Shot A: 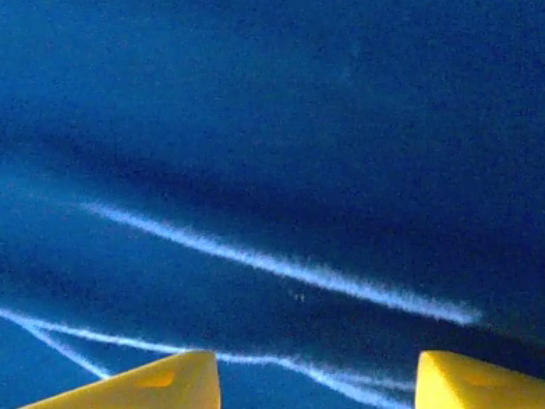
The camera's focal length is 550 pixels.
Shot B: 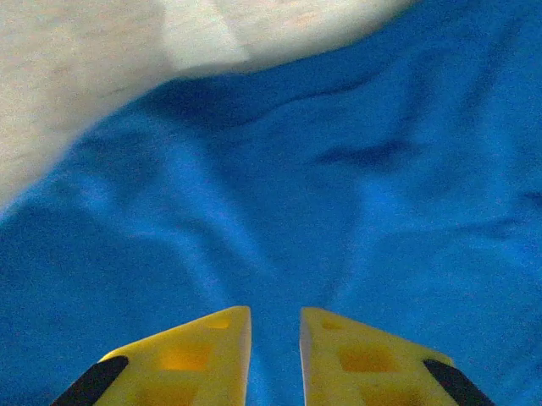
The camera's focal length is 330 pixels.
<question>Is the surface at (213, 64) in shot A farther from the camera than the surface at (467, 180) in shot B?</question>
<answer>no</answer>
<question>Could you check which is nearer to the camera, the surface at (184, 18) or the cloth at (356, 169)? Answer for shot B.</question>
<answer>the surface at (184, 18)</answer>
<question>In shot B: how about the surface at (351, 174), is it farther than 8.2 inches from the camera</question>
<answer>no</answer>
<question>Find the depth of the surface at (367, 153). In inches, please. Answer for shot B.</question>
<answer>6.2 inches</answer>
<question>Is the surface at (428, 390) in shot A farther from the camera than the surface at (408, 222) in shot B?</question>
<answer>no</answer>
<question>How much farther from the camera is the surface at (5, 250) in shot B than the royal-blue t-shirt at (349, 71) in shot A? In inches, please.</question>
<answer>1.1 inches</answer>
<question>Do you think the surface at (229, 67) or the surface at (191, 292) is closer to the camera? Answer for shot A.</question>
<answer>the surface at (229, 67)</answer>
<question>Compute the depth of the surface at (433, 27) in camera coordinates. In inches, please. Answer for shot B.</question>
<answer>5.6 inches</answer>
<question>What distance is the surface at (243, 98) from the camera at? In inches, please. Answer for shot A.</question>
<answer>4.1 inches</answer>
